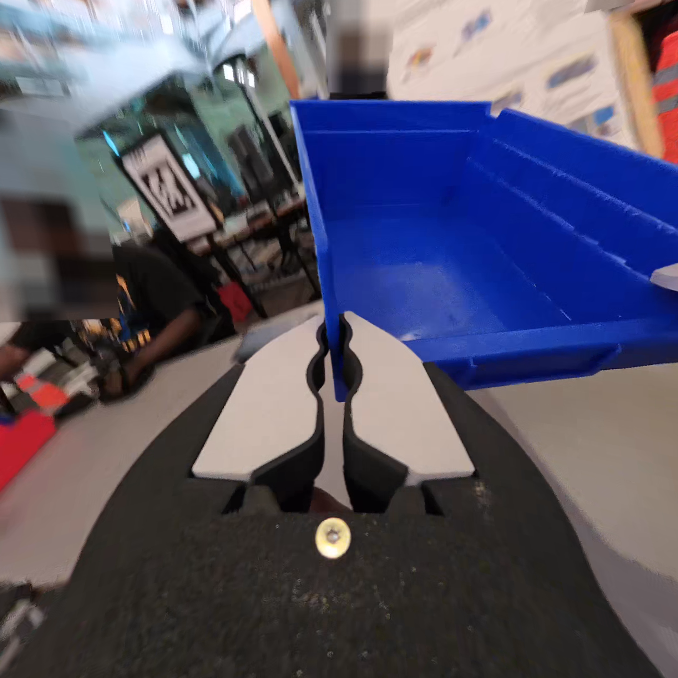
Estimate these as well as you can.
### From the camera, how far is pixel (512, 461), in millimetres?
Roughly 66 millimetres from the viewpoint.

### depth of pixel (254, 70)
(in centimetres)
411.3 centimetres, roughly.

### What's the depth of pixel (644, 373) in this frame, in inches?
Maybe 13.0 inches.

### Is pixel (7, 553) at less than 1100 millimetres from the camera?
Yes.

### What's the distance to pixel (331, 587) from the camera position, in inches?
It's 1.7 inches away.

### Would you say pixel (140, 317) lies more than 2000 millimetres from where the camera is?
No.

